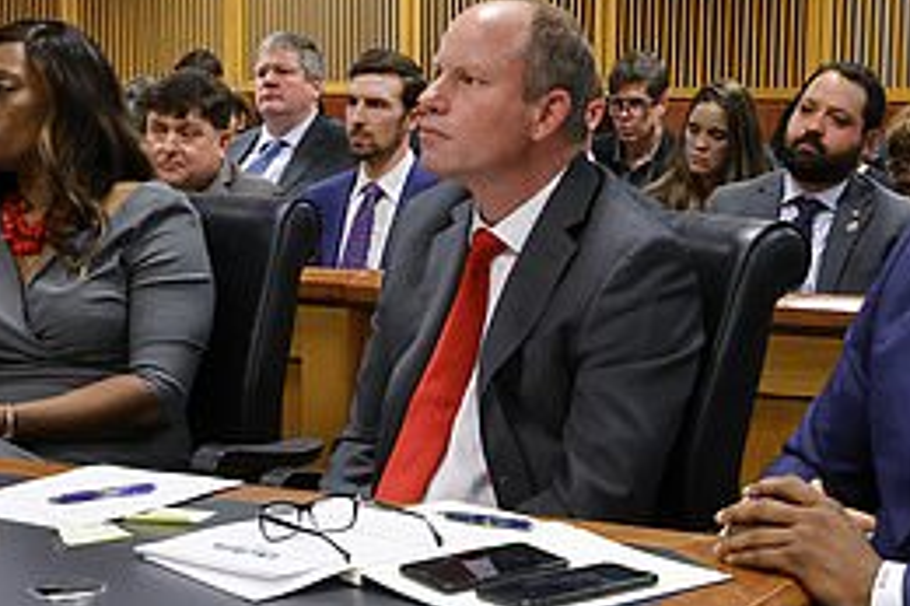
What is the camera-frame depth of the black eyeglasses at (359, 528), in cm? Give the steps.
Edge pixels: (257, 513), (437, 548)
Real size across the view ≈ 19.0 cm
Size in the image = sqrt((437 - 257)^2 + (548 - 513)^2) = 183 px
Focal length ≈ 2020 px
Distance = focal length * real size / size in the image = 2020 * 19.0 / 183 = 209.7 cm
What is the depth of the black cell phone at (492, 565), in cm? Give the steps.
Edge pixels: (411, 581), (553, 553)
Real size across the view ≈ 13.4 cm
Size in the image = sqrt((553 - 411)^2 + (581 - 553)^2) = 145 px
Distance = focal length * real size / size in the image = 2020 * 13.4 / 145 = 186.7 cm
